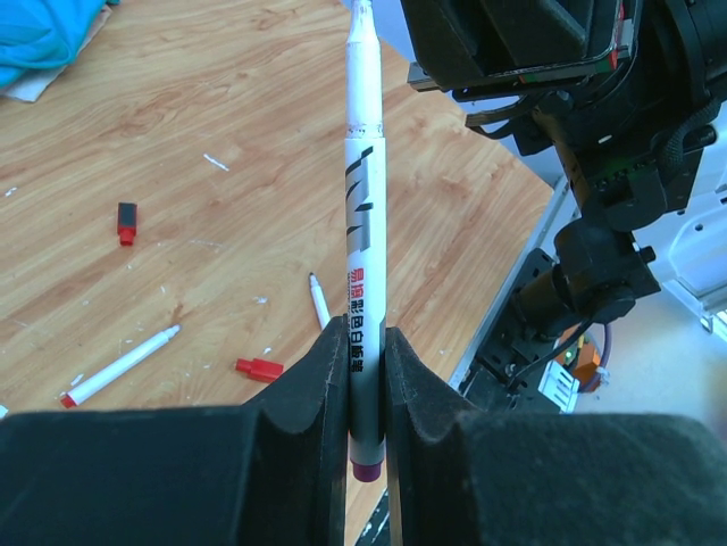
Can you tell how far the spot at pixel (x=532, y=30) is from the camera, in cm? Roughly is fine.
12
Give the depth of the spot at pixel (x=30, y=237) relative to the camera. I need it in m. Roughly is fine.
0.31
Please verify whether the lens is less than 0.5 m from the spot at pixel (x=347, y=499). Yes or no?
Yes
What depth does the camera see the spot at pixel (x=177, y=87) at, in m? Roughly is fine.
0.44
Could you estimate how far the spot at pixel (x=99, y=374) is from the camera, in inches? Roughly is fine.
11
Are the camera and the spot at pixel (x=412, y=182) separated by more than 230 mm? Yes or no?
Yes
